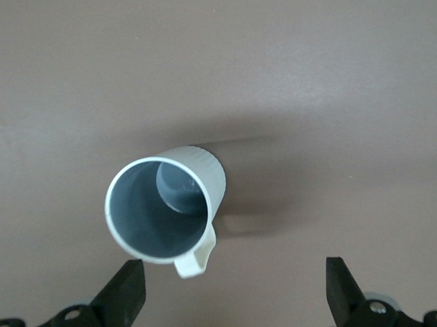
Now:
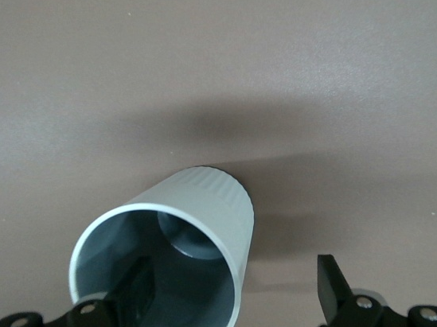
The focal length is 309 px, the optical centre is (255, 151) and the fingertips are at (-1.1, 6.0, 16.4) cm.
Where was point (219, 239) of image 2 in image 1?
[199, 179]
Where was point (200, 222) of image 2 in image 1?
[187, 168]
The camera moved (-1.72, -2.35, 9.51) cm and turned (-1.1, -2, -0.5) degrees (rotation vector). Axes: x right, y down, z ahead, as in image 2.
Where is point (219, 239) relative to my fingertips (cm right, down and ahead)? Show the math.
In image 1: (199, 179)
Lens distortion: small
Corrected for the turn = (199, 179) rotated by (1.1, 2, 0.5) degrees = (210, 172)
Shift in y = 172 − 239 = -67 px
Pixels from centre = 172 − 151 = 21 px
Depth = (focal length × move down − pixels from centre × move ahead) ÷ shift = (309 × (-2.35) − 21 × 9.51) ÷ (-67) = (-726.15 − 199.71) ÷ (-67) = -925.86 ÷ (-67) = 13.8 cm
Right of the camera = (x − centre x) × depth ÷ focal length = (219 − 255) × 13.8 ÷ 309 = -1.6 cm
Down from the camera = (y − centre y) × depth ÷ focal length = (239 − 151) × 13.8 ÷ 309 = 3.9 cm
Offset = (right, down, depth) − fingertips = (-1.6, 3.9, 13.8) − (-1.1, 6.0, 16.4) = (-0.5, -2.1, -2.6) cm
Would closing now pinch that exact spot? no
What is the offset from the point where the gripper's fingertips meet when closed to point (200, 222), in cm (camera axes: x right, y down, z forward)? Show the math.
In image 1: (187, 168)
Lens distortion: small
Corrected for the turn = (187, 168) rotated by (1.1, 2, 0.5) degrees = (198, 161)
Shift in y = 161 − 222 = -61 px
Pixels from centre = 161 − 151 = 10 px
Depth = (focal length × move down − pixels from centre × move ahead) ÷ shift = (309 × (-2.35) − 10 × 9.51) ÷ (-61) = (-726.15 − 95.1) ÷ (-61) = -821.25 ÷ (-61) = 13.5 cm
Right of the camera = (x − centre x) × depth ÷ focal length = (200 − 255) × 13.5 ÷ 309 = -2.4 cm
Down from the camera = (y − centre y) × depth ÷ focal length = (222 − 151) × 13.5 ÷ 309 = 3.1 cm
Offset = (right, down, depth) − fingertips = (-2.4, 3.1, 13.5) − (-1.1, 6.0, 16.4) = (-1.3, -2.9, -2.9) cm
Would closing now pinch that exact spot? no
